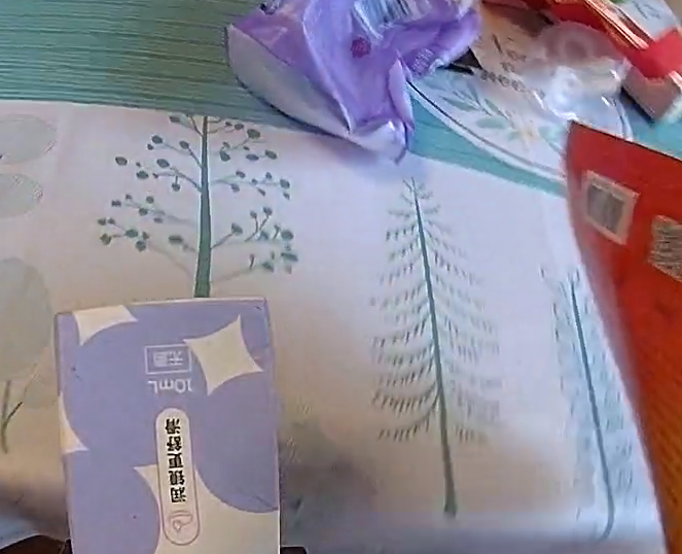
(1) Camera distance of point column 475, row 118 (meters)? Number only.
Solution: 0.359
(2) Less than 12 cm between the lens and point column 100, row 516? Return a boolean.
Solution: true
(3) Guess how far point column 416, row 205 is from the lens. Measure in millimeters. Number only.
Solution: 305
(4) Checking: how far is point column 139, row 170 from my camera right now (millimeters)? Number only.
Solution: 268
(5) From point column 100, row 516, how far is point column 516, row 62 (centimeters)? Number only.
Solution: 41.0
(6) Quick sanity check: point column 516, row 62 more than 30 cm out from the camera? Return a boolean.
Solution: true
